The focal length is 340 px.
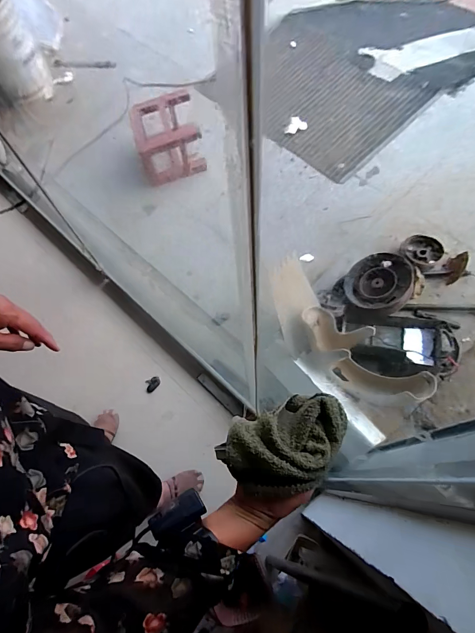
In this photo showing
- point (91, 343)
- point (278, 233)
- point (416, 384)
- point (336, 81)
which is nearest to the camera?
point (416, 384)

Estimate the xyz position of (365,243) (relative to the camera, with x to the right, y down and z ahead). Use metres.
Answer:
(0.531, -0.273, 1.603)

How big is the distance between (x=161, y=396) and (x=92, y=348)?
40.2 centimetres

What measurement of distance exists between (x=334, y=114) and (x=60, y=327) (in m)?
1.697

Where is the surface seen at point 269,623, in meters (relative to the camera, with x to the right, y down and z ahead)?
(0.100, 0.926, 0.873)

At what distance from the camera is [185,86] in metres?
2.212

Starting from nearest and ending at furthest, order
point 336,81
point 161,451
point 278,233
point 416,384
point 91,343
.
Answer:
point 416,384 < point 161,451 < point 91,343 < point 278,233 < point 336,81

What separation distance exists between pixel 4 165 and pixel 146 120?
0.794 meters

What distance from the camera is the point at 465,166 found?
5.842 ft

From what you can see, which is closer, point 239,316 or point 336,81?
point 239,316

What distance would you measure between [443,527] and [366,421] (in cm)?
86.5

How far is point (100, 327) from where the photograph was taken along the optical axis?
5.023 ft

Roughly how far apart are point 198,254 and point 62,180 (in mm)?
948

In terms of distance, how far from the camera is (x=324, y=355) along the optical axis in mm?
1220

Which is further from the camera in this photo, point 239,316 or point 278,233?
point 278,233

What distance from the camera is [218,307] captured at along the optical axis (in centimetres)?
153.8

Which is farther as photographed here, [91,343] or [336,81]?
[336,81]

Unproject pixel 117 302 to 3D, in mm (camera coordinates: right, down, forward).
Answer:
(-562, -43, 1593)

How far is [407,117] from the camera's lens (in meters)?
1.972

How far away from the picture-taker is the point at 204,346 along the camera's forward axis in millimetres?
1449

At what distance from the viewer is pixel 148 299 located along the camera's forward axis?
1589 mm

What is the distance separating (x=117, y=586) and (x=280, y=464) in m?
0.222

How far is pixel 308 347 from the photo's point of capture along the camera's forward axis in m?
1.292
